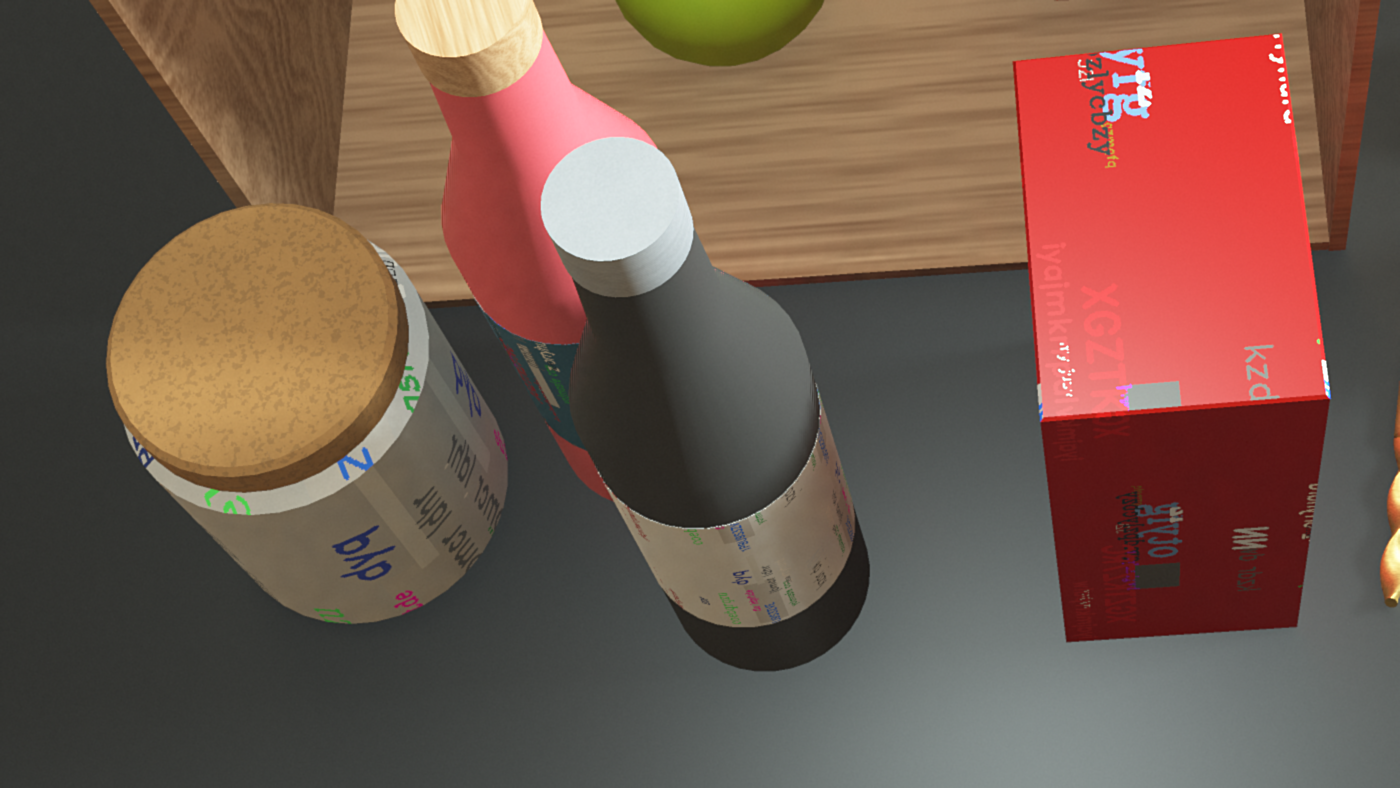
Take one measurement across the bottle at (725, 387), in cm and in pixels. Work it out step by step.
Real size ≈ 5.8 cm
Edge pixels: (592, 458), (803, 346)
Size in the image = √((803 - 592)² + (458 - 346)²) = 239 px
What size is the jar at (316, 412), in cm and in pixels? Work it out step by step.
Real size ≈ 13.5 cm
Edge pixels: (158, 251), (469, 568)
Size in the image = √((469 - 158)² + (568 - 251)²) = 444 px
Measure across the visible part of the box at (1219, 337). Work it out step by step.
Real size ≈ 6.5 cm
Edge pixels: (1035, 356), (1320, 327)
Size in the image = √((1320 - 1035)² + (356 - 327)²) = 286 px
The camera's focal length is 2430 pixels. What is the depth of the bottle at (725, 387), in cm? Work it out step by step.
Depth = focal length · real size / size in the image = 2430 · 5.8 / 239 = 59.0 cm
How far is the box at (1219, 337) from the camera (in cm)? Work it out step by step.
Depth = focal length · real size / size in the image = 2430 · 6.5 / 286 = 55.2 cm
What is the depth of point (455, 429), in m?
0.690
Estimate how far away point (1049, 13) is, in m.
0.780
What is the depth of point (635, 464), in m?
0.583
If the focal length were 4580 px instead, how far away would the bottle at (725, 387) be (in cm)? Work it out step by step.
Depth = focal length · real size / size in the image = 4580 · 5.8 / 239 = 111.1 cm
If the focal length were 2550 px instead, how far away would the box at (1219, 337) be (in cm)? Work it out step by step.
Depth = focal length · real size / size in the image = 2550 · 6.5 / 286 = 58.0 cm
